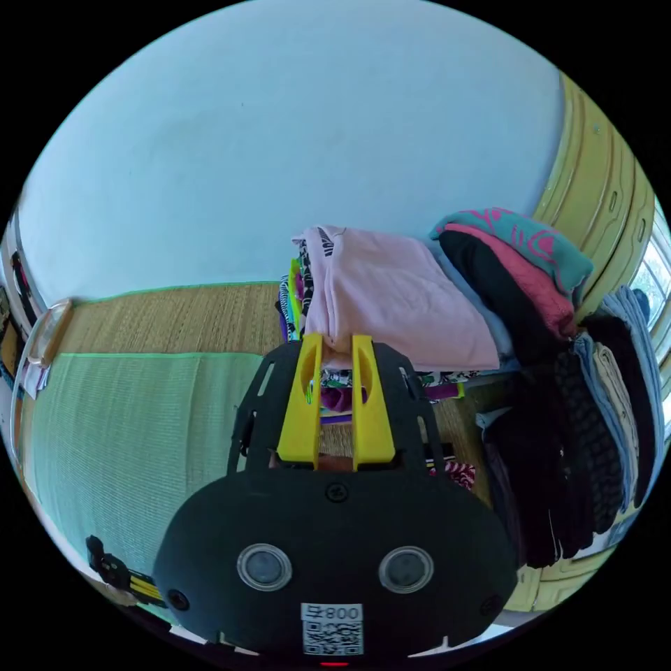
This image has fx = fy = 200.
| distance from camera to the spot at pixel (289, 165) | 300 millimetres |
